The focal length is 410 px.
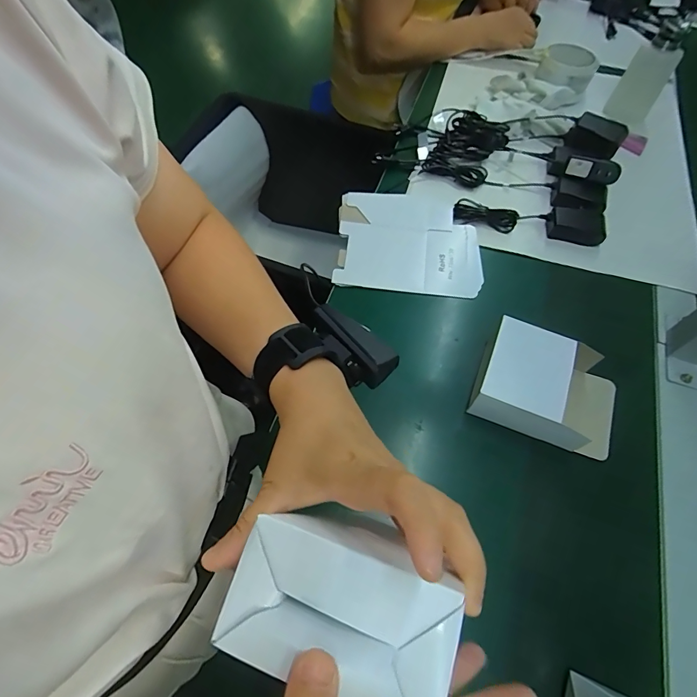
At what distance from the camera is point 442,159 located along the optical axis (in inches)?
24.68

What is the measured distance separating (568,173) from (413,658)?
25.35 inches

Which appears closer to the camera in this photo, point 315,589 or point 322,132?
point 315,589

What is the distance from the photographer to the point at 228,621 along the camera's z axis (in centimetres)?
18.6

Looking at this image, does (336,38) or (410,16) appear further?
(336,38)

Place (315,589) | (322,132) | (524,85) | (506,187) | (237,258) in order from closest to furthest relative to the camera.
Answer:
(315,589) < (237,258) < (506,187) < (524,85) < (322,132)

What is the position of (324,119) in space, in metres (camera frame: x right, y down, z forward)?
(-0.050, -0.465, 0.826)

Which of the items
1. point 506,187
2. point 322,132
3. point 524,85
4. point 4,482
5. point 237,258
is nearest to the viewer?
point 4,482

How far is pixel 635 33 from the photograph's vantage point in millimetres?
837

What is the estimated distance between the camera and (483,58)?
77.6 cm

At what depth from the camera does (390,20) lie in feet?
2.246

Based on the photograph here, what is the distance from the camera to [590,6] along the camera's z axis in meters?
0.897

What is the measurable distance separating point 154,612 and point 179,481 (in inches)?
2.95

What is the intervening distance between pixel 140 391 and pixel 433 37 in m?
0.880

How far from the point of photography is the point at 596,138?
618 mm

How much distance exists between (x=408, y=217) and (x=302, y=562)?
0.482m

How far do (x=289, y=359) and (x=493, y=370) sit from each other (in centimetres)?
23.8

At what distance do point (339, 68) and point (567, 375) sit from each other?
33.05 inches

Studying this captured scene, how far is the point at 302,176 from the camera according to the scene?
0.918 m

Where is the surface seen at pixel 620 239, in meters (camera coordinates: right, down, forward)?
(0.688, -0.275, 1.030)

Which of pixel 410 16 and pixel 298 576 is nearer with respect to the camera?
pixel 298 576

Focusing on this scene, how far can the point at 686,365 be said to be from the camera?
479 mm

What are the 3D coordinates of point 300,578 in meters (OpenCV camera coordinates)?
(-0.022, 0.106, 0.188)
